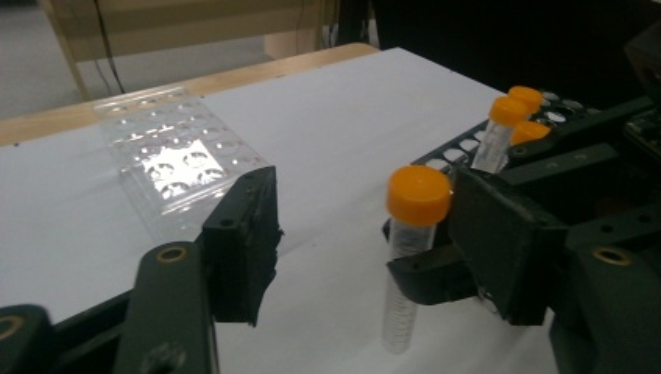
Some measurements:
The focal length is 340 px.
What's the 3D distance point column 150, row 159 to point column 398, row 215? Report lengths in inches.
7.6

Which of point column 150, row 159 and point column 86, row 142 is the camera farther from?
point column 86, row 142

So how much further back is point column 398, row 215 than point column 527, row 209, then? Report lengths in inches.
1.7

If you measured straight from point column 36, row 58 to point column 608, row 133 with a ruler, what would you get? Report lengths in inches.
112.3

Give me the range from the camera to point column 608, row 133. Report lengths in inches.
5.4

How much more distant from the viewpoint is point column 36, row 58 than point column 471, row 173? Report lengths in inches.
78.3

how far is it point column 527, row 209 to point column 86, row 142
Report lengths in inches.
16.4

